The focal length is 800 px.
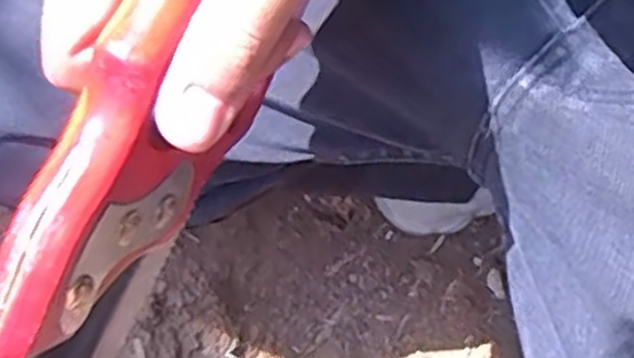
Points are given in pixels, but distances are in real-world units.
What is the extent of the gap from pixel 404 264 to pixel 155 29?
46.9 cm

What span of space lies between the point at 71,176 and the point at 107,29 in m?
0.040

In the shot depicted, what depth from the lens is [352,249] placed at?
2.165ft

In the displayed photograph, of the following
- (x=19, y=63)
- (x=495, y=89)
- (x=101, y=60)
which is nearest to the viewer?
(x=101, y=60)

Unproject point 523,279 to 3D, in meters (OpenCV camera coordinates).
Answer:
(0.090, 0.044, 0.346)

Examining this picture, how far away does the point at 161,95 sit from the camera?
0.704 ft

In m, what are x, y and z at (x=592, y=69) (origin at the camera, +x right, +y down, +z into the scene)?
(0.109, -0.043, 0.313)

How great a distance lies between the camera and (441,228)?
2.198 feet

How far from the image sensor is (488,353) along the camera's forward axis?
0.605 m

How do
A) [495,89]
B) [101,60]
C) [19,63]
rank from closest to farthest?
[101,60]
[495,89]
[19,63]

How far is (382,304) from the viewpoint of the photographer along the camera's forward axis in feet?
2.092

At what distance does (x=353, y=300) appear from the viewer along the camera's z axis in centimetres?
63.9

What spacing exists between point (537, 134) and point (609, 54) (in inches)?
1.79

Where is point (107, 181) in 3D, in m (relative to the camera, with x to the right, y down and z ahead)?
(-0.055, 0.001, 0.216)

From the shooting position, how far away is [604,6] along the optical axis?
1.032ft

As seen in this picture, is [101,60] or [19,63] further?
[19,63]

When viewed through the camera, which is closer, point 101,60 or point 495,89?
point 101,60

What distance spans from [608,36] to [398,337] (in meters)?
0.359

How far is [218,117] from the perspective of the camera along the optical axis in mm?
217

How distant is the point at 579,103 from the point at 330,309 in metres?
0.364

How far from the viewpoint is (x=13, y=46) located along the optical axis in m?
0.366

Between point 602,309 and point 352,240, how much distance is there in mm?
373
